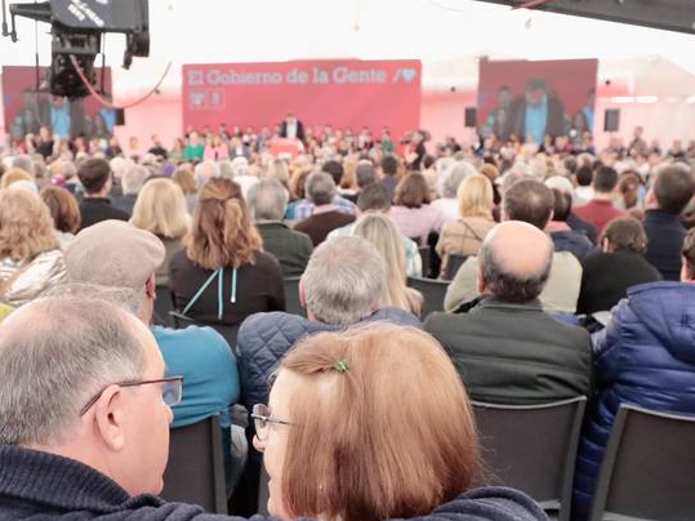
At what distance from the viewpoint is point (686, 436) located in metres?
2.83

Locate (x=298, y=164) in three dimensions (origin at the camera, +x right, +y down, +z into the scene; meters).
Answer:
(-0.73, -1.36, 13.00)

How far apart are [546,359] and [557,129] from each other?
1947cm

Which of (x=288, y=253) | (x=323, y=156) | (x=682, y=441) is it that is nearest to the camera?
(x=682, y=441)

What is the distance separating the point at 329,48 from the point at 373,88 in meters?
7.29

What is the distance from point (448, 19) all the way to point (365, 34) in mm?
2369

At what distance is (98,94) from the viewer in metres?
5.96

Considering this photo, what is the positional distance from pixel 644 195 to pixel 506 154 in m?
6.19

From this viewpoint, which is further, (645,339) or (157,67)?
(157,67)

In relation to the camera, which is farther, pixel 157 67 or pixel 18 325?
pixel 157 67

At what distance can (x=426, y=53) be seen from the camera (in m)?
25.7

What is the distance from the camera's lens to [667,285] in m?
3.20

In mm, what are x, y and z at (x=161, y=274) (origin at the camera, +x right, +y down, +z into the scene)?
(-1160, 87, 5510)

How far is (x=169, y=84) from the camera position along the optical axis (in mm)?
25975

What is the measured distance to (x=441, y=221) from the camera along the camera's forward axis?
23.3 feet

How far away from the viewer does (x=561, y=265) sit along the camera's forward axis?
4.87 meters

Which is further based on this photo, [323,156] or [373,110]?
[373,110]

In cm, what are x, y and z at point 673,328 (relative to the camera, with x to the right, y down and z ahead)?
(108, 23, 312)

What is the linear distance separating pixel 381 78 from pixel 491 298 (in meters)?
17.2

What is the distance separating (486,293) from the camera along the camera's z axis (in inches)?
134

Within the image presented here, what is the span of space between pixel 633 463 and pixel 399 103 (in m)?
17.5

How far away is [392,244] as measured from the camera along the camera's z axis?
4279mm

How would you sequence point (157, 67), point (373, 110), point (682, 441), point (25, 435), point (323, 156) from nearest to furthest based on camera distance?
point (25, 435) < point (682, 441) < point (323, 156) < point (373, 110) < point (157, 67)
